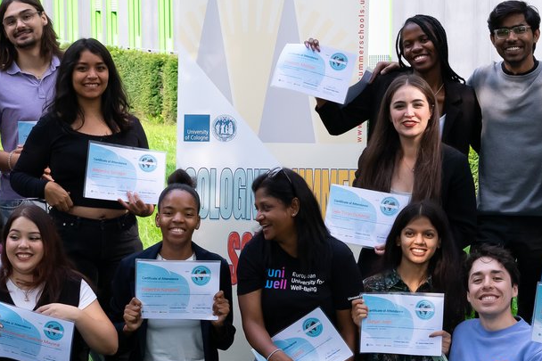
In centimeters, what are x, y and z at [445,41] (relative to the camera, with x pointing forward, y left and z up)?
(667, -84, 67)

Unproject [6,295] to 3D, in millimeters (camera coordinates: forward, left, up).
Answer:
(6022, 1165, -507)

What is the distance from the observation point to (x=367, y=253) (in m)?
6.55

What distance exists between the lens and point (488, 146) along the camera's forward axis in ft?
22.2

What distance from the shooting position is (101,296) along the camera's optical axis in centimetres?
662

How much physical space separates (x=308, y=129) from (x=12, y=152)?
1671 mm

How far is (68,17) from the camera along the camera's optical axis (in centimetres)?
3429

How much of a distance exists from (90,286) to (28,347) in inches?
17.9

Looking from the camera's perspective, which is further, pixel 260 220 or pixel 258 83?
pixel 258 83

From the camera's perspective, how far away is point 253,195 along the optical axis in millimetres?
7069

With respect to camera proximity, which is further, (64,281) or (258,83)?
(258,83)

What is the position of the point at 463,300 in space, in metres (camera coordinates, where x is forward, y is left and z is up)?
(6.15, -0.87, -0.54)

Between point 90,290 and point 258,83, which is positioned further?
point 258,83

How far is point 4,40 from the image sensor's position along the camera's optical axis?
6.89 meters

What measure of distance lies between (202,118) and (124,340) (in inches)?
67.9

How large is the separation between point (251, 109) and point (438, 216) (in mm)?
1790

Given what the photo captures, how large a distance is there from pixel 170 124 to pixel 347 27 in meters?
15.7

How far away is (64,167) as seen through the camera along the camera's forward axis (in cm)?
657

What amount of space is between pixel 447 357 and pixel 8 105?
2.56 m

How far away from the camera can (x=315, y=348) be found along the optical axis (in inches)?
246

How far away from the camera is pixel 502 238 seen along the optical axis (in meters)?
6.76
